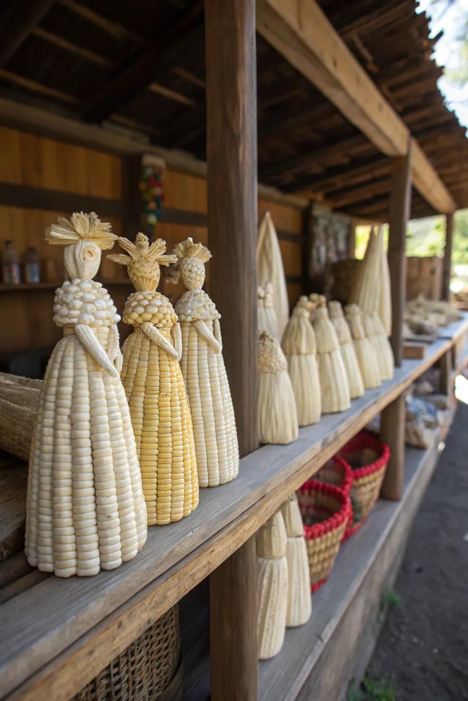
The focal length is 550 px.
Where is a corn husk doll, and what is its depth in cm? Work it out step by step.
Pixel: (83, 426)
Edges: (83, 215), (83, 574)
Span in pixels = 574 − 215 = 359 px
Physical span ≈ 26.4 cm
Depth = focal length × physical span / span in pixels = 550 × 26.4 / 359 = 40.4 cm
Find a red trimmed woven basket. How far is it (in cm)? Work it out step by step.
Pixel: (322, 525)
Edges: (314, 590), (322, 482)
Span in pixels = √((322 − 314)² + (590 − 482)²) = 108 px
Physical span ≈ 19.1 cm
Depth = focal length × physical span / span in pixels = 550 × 19.1 / 108 = 97.3 cm
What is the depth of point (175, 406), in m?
0.468
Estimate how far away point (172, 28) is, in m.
1.112
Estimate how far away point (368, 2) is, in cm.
95.7
